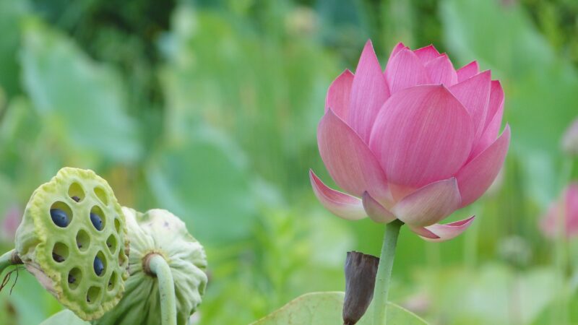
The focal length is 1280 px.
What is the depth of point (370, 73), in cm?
87.5
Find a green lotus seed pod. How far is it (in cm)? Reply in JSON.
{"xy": [76, 241], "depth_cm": 80.5}
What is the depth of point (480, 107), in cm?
86.4
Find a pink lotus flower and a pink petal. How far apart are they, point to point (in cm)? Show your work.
Pink lotus flower: at (411, 141), depth ≈ 84.5 cm
Pink petal: at (421, 136), depth ≈ 84.3 cm
Offset across the image ≈ 0.7 cm
Depth offset = 84.5 − 84.3 = 0.2 cm
Total distance = √(offset across the image² + depth offset²) = √(0.7² + 0.2²) = 0.7 cm
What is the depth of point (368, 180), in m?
0.850
